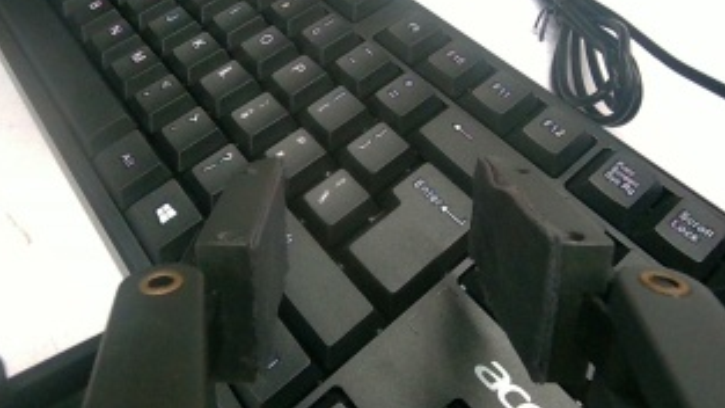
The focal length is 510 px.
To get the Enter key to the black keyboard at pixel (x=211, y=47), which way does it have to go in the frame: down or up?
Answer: up
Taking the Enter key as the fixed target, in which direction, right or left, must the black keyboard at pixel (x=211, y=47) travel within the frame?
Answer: right
